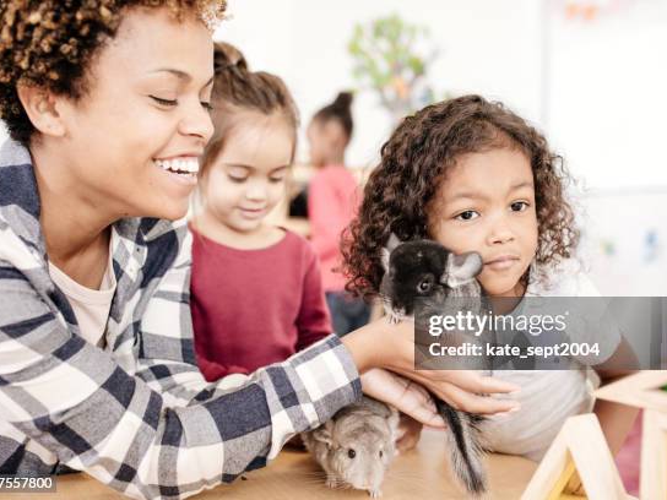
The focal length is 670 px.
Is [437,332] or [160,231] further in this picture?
[160,231]

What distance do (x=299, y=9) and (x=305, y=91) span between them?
435 millimetres

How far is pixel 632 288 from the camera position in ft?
7.51

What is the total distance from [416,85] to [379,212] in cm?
258

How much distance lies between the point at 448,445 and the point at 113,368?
0.35m

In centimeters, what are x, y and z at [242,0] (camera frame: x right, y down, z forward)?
(-39, -107, 287)

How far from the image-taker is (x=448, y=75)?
3379mm

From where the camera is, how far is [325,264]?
2.10 m

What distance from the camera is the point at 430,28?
134 inches

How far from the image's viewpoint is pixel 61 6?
2.06ft

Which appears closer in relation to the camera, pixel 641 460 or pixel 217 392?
pixel 641 460

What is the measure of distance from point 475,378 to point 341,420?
16 centimetres

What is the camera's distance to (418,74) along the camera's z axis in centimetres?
322

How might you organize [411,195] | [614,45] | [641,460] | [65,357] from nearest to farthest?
[641,460], [65,357], [411,195], [614,45]

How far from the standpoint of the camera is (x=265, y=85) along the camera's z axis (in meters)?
1.13

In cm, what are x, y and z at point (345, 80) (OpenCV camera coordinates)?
(6, -87, 341)

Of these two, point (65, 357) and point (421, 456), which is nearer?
point (65, 357)

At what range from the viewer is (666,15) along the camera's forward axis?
2.68 meters

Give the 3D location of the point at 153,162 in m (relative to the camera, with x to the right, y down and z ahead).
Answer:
(-0.19, -0.09, 0.70)

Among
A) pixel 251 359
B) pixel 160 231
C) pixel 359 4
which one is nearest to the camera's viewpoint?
pixel 160 231

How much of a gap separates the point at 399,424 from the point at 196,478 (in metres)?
0.24

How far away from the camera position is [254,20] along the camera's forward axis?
313 centimetres

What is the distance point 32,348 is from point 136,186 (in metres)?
0.19
